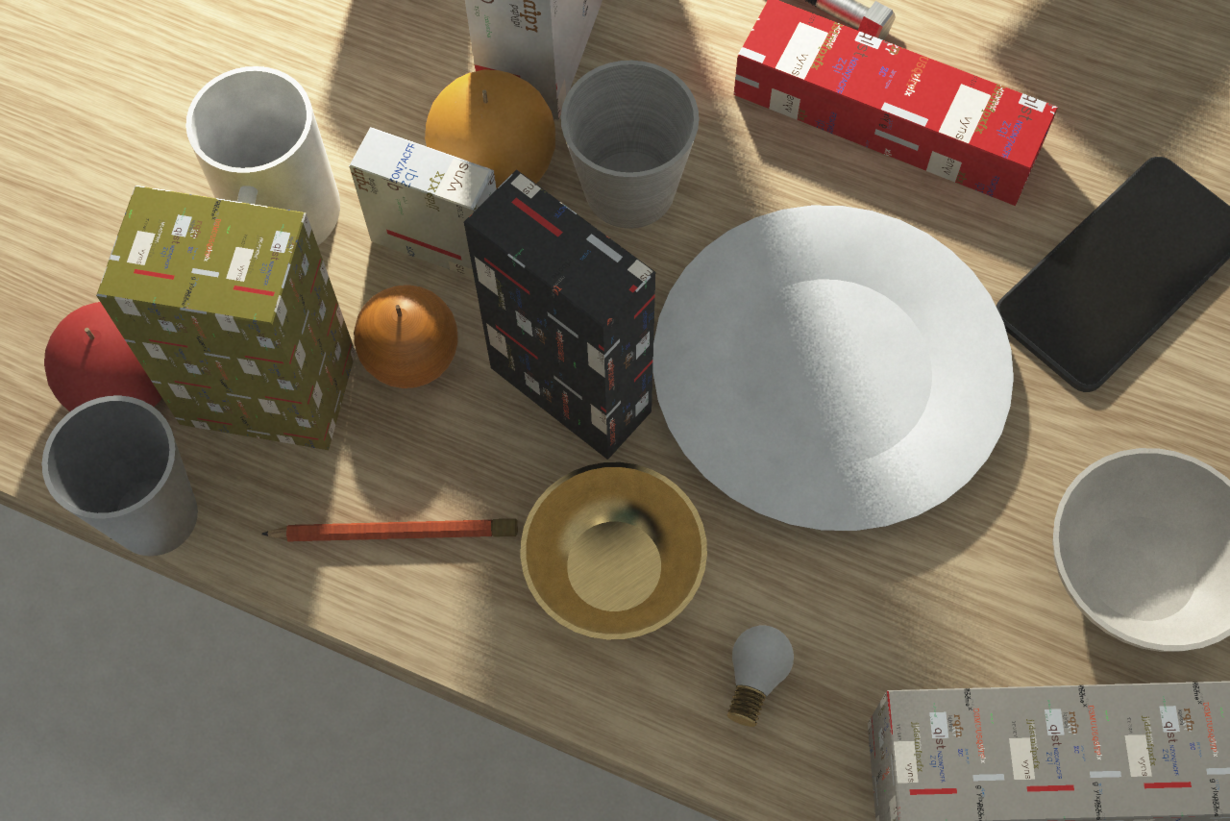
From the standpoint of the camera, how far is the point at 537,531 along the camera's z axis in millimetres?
898

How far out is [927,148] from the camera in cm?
99.4

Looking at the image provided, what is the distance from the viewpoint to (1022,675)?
88.8cm

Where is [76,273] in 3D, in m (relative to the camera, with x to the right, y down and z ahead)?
(-0.327, -0.083, 0.992)

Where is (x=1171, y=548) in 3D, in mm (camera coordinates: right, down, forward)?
(311, 77, 912)

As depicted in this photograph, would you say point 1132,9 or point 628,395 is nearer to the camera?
point 628,395

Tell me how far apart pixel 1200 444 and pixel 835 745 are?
28.0 centimetres

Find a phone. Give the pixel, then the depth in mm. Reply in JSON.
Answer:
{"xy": [1119, 274], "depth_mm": 977}

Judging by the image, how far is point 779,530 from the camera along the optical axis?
0.92 meters

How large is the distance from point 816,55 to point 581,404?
0.908 feet

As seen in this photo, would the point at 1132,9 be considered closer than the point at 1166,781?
No

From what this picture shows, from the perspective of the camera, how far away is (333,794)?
1580mm

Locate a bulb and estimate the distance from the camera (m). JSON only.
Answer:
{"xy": [757, 670], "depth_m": 0.861}

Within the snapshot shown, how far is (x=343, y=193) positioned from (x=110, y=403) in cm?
22.3

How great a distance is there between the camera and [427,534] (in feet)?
3.00

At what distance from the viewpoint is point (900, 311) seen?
3.191 feet

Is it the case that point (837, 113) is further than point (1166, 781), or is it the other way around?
point (837, 113)

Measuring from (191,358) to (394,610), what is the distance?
0.18 metres

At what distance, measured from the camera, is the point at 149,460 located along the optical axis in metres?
0.92
